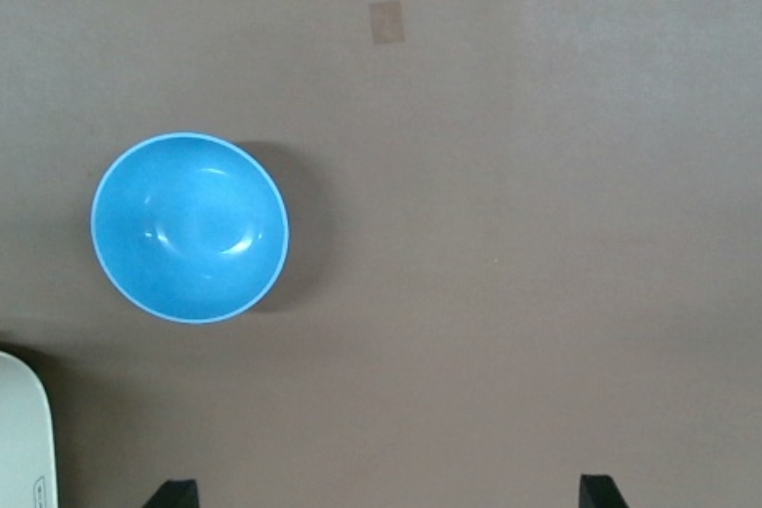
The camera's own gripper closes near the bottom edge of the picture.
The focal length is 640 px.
how much sideways and how much vertical for the gripper to target the smooth blue bowl located at (187, 214)
I need it in cm. Roughly is fine. Reply in plain English.
Answer: I'd say 18 cm to the left and 6 cm up.
What is the depth value of the smooth blue bowl located at (187, 214)? I need it in cm. Roughly is fine. Reply in plain English.
Answer: 49 cm, roughly.
